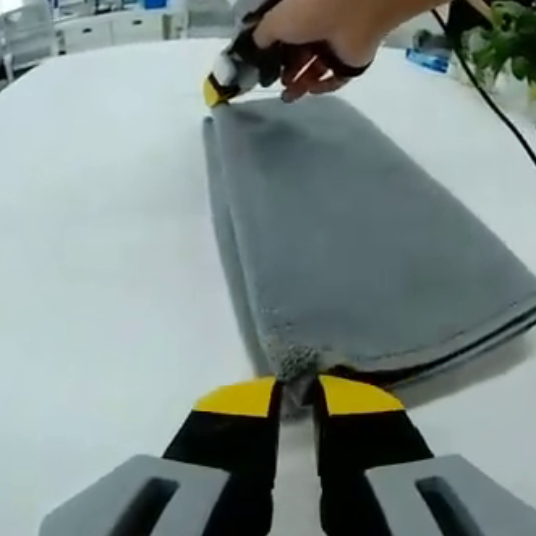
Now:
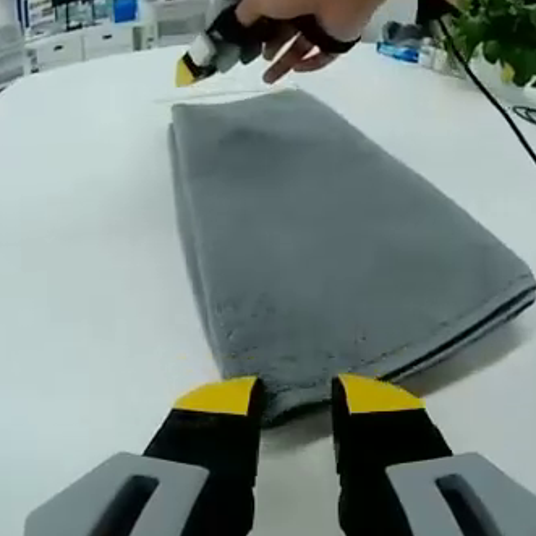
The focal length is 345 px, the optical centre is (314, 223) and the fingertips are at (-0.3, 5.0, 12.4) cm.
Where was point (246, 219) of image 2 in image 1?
[280, 219]
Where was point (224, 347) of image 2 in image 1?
[266, 339]
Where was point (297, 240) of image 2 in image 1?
[328, 243]
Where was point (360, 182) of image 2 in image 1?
[389, 191]
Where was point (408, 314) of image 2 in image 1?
[426, 322]
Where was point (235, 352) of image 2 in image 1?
[275, 344]
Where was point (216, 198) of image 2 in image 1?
[254, 197]
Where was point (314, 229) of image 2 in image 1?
[345, 234]
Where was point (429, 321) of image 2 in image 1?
[444, 329]
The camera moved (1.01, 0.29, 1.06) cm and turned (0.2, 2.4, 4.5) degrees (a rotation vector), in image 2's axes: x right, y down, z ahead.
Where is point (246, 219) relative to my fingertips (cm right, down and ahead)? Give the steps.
Same point in image 1: (280, 219)
Lens distortion: small
Without the rotation = (280, 219) rotated by (-0.2, -2.4, -4.5) degrees = (265, 223)
Shift in x = 265 - 246 = 19 px
Pixels from centre = 265 - 314 = -49 px
Depth = (focal length × move right - pixels from centre × move ahead) / shift = (345 × 1.01 - (-49) × 1.06) / 19 = (348.45 - (-51.94)) / 19 = 400.39 / 19 = 21.1 cm
Right of the camera = (x - centre x) × depth / focal length = (246 - 314) × 21.1 / 345 = -4.2 cm
Down from the camera = (y - centre y) × depth / focal length = (219 - 223) × 21.1 / 345 = -0.2 cm
From the fingertips = (right, down, depth) - fingertips = (-4.2, -0.2, 21.1) - (-0.3, 5.0, 12.4) = (-3.9, -5.2, 8.7) cm
Between the fingers? no
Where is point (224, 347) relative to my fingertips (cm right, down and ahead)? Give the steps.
Same point in image 1: (266, 339)
Lens distortion: too large to triangulate
Depth by eye ≈ 13.8 cm
Right of the camera ≈ -3.9 cm
Down from the camera ≈ 5.3 cm
From the fingertips = (right, down, depth) - fingertips = (-3.9, 5.3, 13.8) - (-0.3, 5.0, 12.4) = (-3.6, 0.3, 1.4) cm
Between the fingers? maybe
